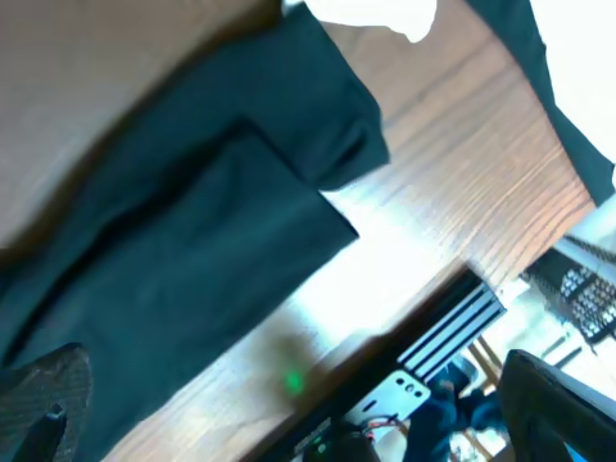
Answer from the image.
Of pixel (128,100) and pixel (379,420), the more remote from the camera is pixel (379,420).
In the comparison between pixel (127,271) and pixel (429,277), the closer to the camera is pixel (127,271).
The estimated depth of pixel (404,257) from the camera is 338 millimetres.
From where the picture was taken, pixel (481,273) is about 383 millimetres away.
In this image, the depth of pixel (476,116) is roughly 296 millimetres.
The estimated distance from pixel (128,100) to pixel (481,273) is 322 millimetres.
